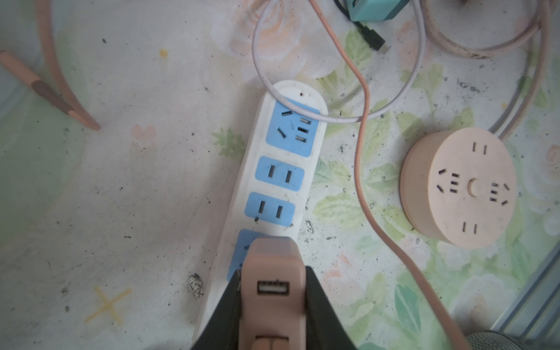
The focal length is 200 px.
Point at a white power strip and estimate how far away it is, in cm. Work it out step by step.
Location: (281, 181)
Endpoints: (227, 216), (297, 236)
Size in pixels = √((297 − 227)² + (236 − 216)²) = 73 px
Actual size ≈ 5.1 cm
Distance = focal length × actual size ÷ size in pixels = 200 × 5.1 ÷ 73 = 14.0 cm
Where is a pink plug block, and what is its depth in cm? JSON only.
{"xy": [273, 257], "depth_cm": 7.7}
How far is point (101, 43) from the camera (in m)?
0.14
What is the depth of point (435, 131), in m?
0.20
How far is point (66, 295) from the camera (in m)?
0.14
